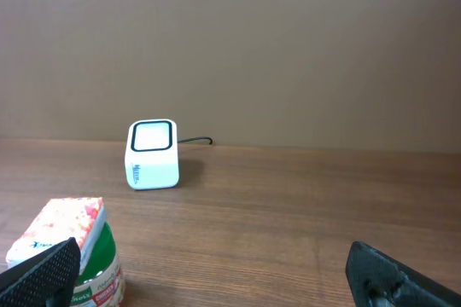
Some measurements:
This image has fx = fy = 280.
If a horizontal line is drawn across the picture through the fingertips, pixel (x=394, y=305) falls below it.
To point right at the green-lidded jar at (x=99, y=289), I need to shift 10.2cm to the left and 14.1cm down.
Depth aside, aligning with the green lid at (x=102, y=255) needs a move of 9.9cm to the left and 11.4cm down.
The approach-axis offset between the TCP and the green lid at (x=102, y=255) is 11.3cm.
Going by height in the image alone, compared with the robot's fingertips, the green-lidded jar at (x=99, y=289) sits lower.
